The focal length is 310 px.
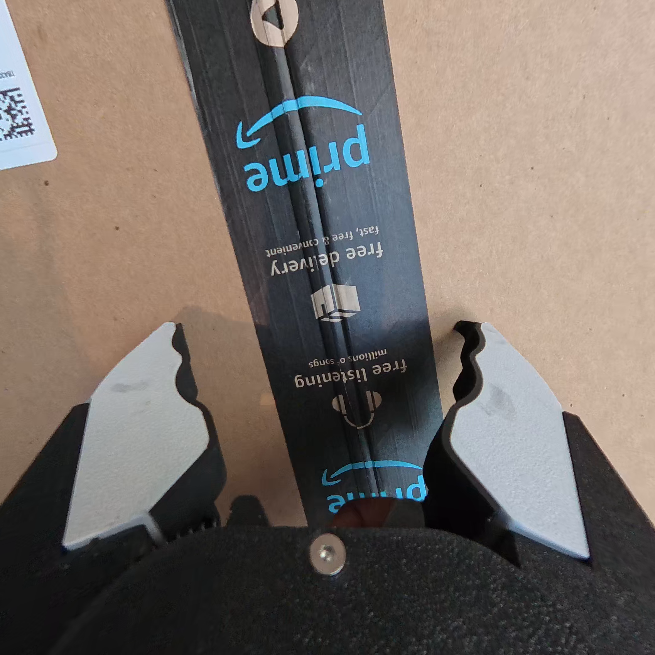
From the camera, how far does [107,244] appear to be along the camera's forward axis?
0.13 metres

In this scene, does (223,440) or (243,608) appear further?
(223,440)

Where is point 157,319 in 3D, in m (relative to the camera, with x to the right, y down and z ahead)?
(-0.073, -0.002, 0.133)

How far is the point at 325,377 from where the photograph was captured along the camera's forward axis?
141mm

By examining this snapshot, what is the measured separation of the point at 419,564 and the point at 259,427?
4.30 inches

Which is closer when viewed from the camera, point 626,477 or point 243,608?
point 243,608

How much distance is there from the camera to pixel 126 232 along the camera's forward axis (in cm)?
12.5

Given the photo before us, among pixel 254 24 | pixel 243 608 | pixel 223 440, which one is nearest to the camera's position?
pixel 243 608

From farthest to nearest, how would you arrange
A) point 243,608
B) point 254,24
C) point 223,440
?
point 223,440
point 254,24
point 243,608

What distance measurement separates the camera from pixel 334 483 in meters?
0.15

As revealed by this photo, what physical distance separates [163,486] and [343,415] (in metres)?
0.09

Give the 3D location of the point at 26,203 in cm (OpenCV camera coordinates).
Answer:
(-11.8, -4.7, 12.4)

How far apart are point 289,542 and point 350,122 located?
13.5 cm

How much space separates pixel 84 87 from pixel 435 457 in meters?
0.17

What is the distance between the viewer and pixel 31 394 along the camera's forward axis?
0.14 metres

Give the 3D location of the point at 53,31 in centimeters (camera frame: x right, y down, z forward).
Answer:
(-9.7, -10.4, 11.4)

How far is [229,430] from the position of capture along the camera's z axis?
0.479 ft

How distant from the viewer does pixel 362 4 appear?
0.376 feet

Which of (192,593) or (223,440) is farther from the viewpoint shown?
(223,440)

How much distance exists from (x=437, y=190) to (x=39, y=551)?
150 millimetres

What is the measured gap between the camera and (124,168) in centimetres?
12.0

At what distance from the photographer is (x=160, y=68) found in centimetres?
11.6

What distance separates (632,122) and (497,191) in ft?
0.18
